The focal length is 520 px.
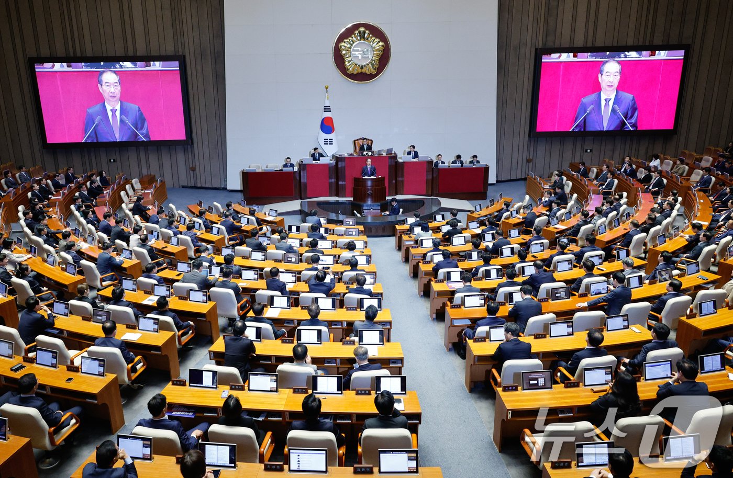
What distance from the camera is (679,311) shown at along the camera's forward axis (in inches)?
277

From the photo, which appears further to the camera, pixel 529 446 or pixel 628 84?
pixel 628 84

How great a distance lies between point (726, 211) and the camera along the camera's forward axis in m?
11.5

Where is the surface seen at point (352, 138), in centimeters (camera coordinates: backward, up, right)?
(-1867, 360, -50)

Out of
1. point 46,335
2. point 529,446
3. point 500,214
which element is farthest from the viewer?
point 500,214

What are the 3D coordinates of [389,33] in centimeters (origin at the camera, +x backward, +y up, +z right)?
(-1773, 700, 77)

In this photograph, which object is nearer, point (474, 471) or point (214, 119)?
point (474, 471)

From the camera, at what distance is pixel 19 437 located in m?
4.61

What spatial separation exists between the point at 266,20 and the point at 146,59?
13.9 feet

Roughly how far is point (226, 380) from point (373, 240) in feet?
27.8

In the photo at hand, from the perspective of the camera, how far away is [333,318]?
282 inches

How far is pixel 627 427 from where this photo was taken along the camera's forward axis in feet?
14.6

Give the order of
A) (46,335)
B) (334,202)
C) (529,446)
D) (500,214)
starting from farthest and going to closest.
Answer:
(334,202) > (500,214) > (46,335) > (529,446)

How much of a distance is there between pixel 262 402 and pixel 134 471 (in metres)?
1.39

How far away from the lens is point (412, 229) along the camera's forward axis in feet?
39.5

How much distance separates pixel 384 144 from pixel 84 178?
10.1 metres

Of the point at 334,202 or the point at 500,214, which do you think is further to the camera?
the point at 334,202

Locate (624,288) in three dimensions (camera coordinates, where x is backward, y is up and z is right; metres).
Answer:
(-7.14, -0.68, 3.54)

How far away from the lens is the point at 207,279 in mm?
8500

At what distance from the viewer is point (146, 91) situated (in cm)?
1778

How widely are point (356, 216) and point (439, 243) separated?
4.79m

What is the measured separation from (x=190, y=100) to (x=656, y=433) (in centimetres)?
1770

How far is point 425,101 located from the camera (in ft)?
60.5
